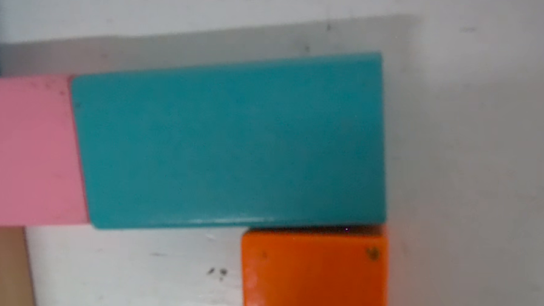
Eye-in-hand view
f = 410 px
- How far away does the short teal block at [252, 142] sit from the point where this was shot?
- The depth is 7.7cm.
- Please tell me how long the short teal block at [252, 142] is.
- 5.9cm end to end.
